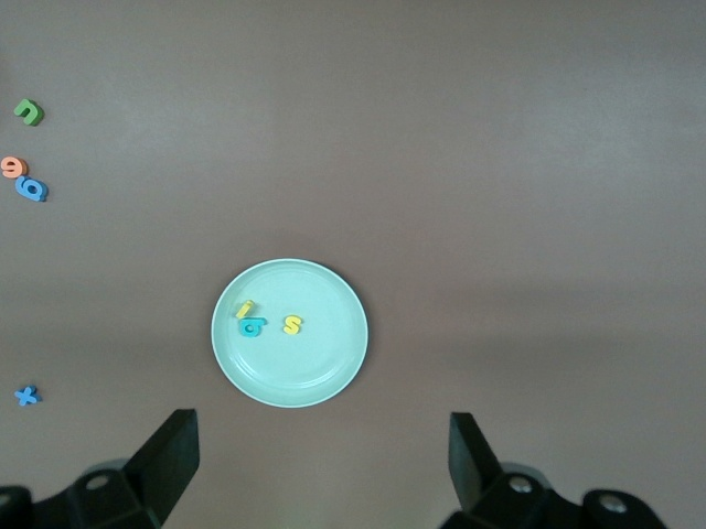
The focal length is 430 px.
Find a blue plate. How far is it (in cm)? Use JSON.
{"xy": [285, 369], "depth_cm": 57.1}
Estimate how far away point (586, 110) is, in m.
0.52
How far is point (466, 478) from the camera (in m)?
0.12
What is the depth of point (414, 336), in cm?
56.8
